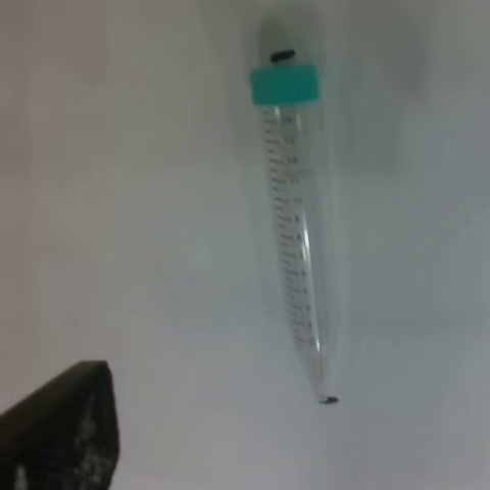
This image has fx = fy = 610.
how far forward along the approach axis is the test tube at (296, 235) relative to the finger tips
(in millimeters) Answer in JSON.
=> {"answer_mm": 108}
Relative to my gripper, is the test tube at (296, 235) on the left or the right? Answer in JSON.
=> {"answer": "left"}
